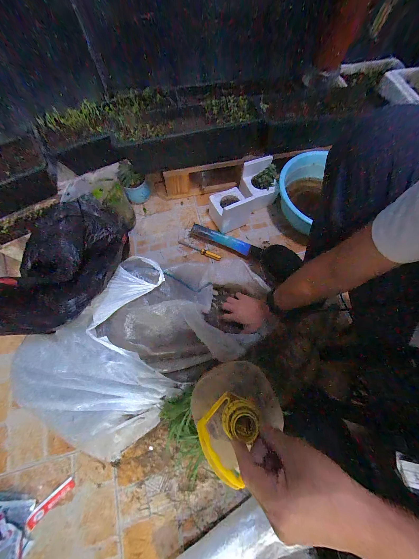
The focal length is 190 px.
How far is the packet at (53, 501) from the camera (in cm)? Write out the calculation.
Edges: (73, 478), (25, 527)
Real span ≈ 16.7 cm
Span in the image = √((73 - 25)² + (527 - 478)²) = 69 px
Depth = focal length × real span / span in the image = 190 × 16.7 / 69 = 46.0 cm
